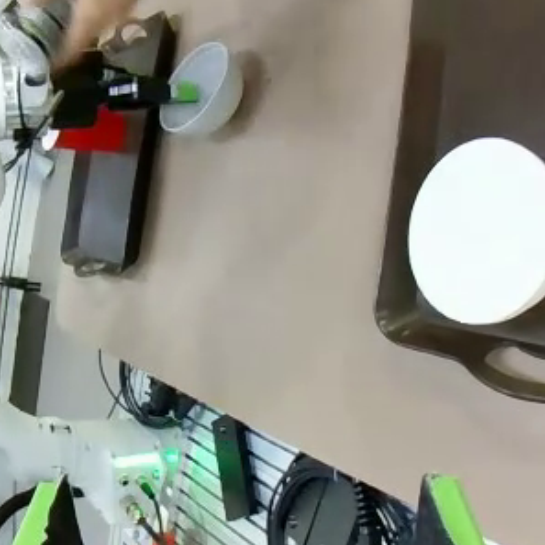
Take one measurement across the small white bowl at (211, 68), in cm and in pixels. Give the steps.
Real size ≈ 11.0 cm
Edge pixels: (192, 135), (219, 43)
Apparent size = √((219 − 192)² + (135 − 43)²) = 96 px
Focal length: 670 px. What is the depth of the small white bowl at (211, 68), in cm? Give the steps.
Depth = focal length × real size ÷ apparent size = 670 × 11.0 ÷ 96 = 76.8 cm
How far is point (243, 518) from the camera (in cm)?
90.3
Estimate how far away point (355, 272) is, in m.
0.556
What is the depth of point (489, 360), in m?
0.420
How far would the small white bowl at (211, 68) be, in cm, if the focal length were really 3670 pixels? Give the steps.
Depth = focal length × real size ÷ apparent size = 3670 × 11.0 ÷ 96 = 420.5 cm
